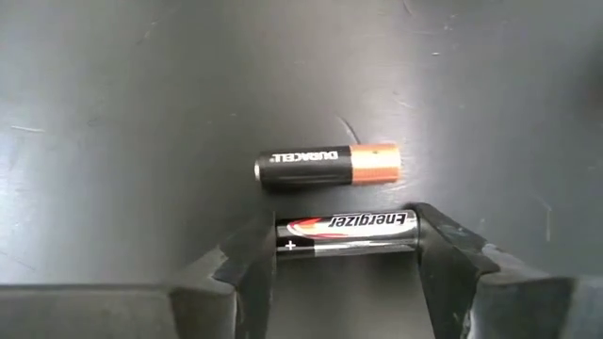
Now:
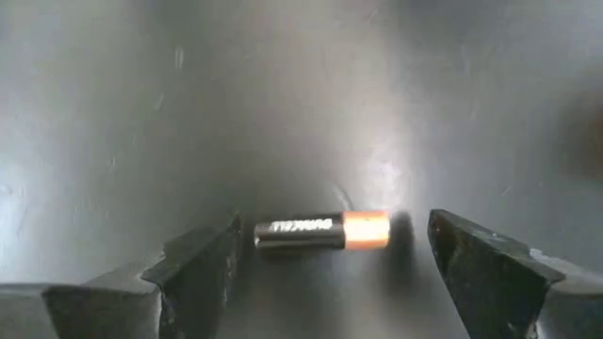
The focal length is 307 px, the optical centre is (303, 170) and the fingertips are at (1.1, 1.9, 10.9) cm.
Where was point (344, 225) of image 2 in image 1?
[351, 158]
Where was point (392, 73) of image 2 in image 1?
out of view
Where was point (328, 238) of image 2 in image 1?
[334, 170]
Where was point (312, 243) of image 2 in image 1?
[316, 175]
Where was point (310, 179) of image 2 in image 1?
[311, 113]
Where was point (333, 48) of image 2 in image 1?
out of view
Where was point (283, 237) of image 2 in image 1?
[285, 169]
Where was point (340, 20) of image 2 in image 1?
out of view
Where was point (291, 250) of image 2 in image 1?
[294, 181]
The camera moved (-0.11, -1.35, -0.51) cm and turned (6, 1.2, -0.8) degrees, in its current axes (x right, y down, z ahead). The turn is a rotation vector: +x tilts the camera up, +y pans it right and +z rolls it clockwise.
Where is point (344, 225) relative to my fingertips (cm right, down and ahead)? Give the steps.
Same point in image 1: (351, 158)
Lens distortion: small
With the camera's turn undone = (351, 158) rotated by (-6, -1.2, 0.8) degrees = (344, 191)
Parallax in y = 191 - 225 = -34 px
Pixels from centre = 191 - 170 = 21 px
Depth = (focal length * move down - pixels from centre * move ahead) / parallax = (307 * (-1.35) - 21 * (-0.51)) / (-34) = (-414.45 - (-10.71)) / (-34) = -403.74 / (-34) = 11.9 cm
Right of the camera = (x - centre x) * depth / focal length = (344 - 303) * 11.9 / 307 = 1.6 cm
Down from the camera = (y - centre y) * depth / focal length = (225 - 170) * 11.9 / 307 = 2.1 cm
Offset = (right, down, depth) - fingertips = (1.6, 2.1, 11.9) - (1.1, 1.9, 10.9) = (0.5, 0.2, 1.0) cm
Would closing now pinch that exact spot? maybe
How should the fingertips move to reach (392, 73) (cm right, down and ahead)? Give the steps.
Same point in image 1: out of view, so can't triangulate
Depth by eye ~ 14.3 cm
Right of the camera = (x - centre x) * depth / focal length = (392 - 303) * 14.3 / 307 = 4.1 cm
Down from the camera = (y - centre y) * depth / focal length = (73 - 170) * 14.3 / 307 = -4.5 cm
Offset = (right, down, depth) - fingertips = (4.1, -4.5, 14.3) - (1.1, 1.9, 10.9) = (3.0, -6.4, 3.4) cm
Would closing now pinch that exact spot? no
